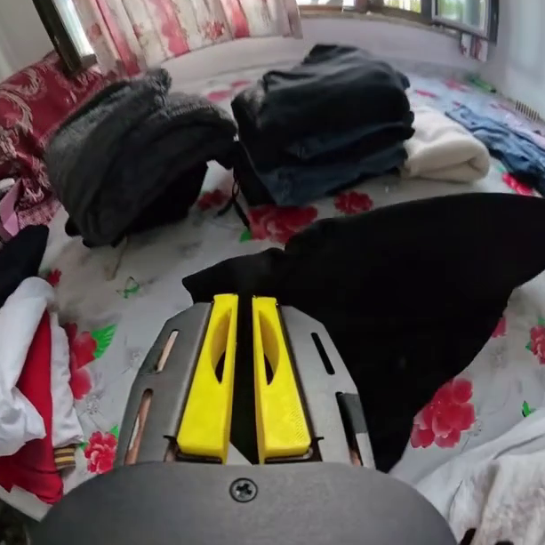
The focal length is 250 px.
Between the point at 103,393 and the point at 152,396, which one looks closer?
the point at 152,396

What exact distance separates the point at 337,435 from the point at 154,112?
0.429 metres

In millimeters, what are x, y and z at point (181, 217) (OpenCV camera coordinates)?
(-172, -109, 456)

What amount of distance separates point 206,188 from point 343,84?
0.344m

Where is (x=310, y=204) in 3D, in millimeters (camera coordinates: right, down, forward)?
(70, -123, 446)

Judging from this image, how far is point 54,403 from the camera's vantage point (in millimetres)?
232

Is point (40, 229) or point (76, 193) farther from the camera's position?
point (40, 229)

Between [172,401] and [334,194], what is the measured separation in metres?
0.458

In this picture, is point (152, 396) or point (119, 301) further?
point (119, 301)

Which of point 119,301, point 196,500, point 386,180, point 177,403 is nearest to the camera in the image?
point 196,500

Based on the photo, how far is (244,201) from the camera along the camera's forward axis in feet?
1.545

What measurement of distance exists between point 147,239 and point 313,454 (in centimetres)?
48.2

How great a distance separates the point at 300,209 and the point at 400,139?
0.238 metres

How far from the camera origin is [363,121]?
12.78 inches

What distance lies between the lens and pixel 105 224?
32.1 centimetres

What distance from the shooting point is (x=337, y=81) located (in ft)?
0.939

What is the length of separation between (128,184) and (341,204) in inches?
14.08

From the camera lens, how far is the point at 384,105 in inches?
11.63

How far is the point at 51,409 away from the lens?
0.725 feet

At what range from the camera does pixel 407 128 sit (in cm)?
39.2

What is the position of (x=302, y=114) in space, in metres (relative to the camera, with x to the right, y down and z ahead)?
(0.044, -0.213, 0.302)

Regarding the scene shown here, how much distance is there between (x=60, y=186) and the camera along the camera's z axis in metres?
0.277

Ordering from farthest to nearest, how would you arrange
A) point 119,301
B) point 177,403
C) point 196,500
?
point 119,301 > point 177,403 > point 196,500
